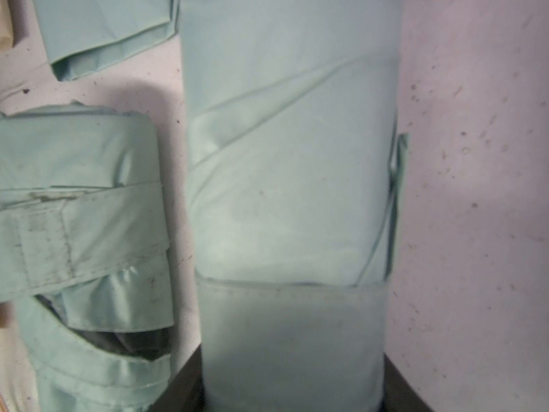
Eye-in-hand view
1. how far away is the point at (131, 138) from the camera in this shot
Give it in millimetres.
about 94 millimetres
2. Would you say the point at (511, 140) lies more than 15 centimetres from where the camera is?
no
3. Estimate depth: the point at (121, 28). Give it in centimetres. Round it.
about 11 centimetres
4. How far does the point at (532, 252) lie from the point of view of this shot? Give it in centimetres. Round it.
about 8 centimetres
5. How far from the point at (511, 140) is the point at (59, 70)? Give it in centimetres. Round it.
about 21 centimetres
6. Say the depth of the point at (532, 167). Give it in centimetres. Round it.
about 8 centimetres
